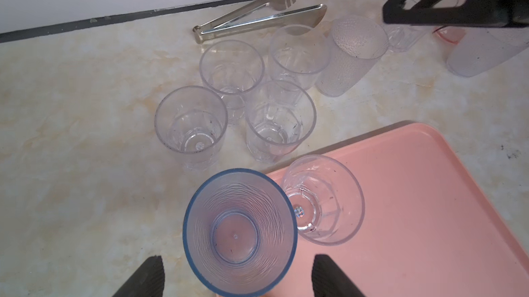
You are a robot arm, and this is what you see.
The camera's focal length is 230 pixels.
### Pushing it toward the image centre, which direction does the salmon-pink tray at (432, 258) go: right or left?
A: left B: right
A

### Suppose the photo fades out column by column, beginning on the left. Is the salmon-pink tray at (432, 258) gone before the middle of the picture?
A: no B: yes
A

